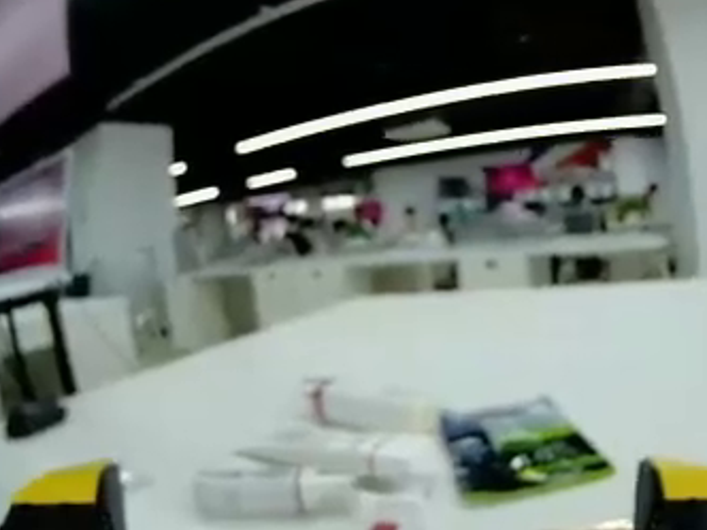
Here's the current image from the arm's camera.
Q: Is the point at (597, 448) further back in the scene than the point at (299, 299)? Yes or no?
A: No
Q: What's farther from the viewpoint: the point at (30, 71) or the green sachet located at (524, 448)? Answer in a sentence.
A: Of the point at (30, 71) and the green sachet located at (524, 448), the more distant from the viewpoint is the point at (30, 71).
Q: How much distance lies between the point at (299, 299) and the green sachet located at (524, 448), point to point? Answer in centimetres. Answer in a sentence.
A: Measured point to point, the point at (299, 299) and the green sachet located at (524, 448) are 280.1 centimeters apart.
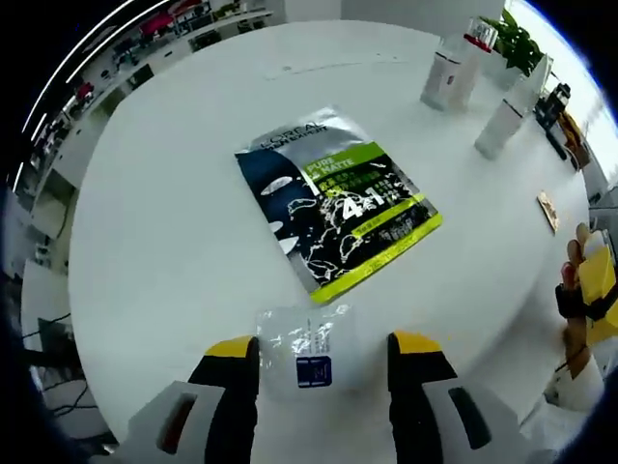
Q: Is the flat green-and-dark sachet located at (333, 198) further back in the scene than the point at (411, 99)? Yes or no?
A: No
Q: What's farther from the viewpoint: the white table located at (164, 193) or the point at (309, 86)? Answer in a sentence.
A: Of the white table located at (164, 193) and the point at (309, 86), the more distant from the viewpoint is the point at (309, 86).
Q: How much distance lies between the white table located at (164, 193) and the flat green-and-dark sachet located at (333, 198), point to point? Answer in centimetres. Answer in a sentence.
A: Measured point to point, the white table located at (164, 193) and the flat green-and-dark sachet located at (333, 198) are 16.0 centimeters apart.
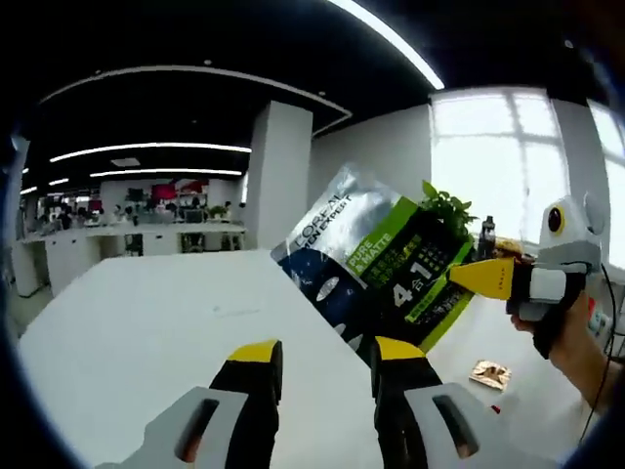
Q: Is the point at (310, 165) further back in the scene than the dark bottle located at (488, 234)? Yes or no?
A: Yes
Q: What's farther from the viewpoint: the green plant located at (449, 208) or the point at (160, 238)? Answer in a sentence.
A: Of the green plant located at (449, 208) and the point at (160, 238), the more distant from the viewpoint is the point at (160, 238).
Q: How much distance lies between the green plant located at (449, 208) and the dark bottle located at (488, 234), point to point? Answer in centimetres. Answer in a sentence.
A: Measured point to point, the green plant located at (449, 208) and the dark bottle located at (488, 234) are 21.4 centimeters apart.
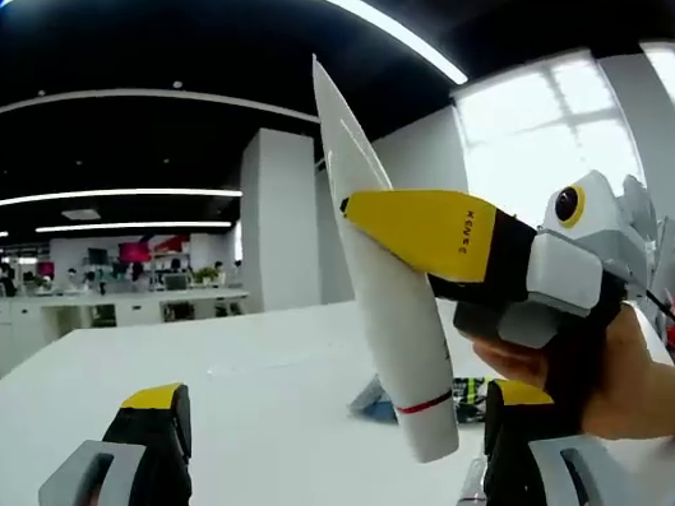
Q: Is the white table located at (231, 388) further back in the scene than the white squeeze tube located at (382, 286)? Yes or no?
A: Yes
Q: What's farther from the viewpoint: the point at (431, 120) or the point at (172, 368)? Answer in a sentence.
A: Of the point at (431, 120) and the point at (172, 368), the more distant from the viewpoint is the point at (431, 120).
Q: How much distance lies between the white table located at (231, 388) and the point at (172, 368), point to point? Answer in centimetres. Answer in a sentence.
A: Measured point to point, the white table located at (231, 388) and the point at (172, 368) are 14.3 centimeters apart.
